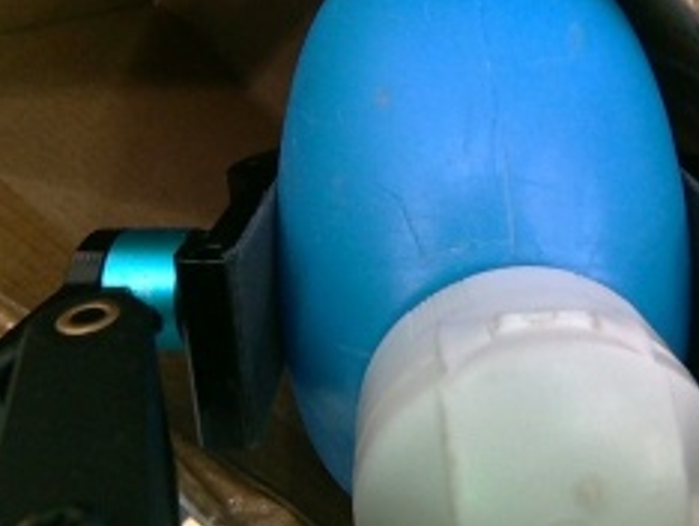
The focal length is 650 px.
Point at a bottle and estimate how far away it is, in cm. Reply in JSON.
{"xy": [482, 213], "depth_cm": 7.8}
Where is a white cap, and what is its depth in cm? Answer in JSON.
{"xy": [542, 434], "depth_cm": 5.5}
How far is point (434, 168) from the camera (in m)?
0.080
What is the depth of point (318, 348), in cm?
8.6
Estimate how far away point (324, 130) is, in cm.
8.7
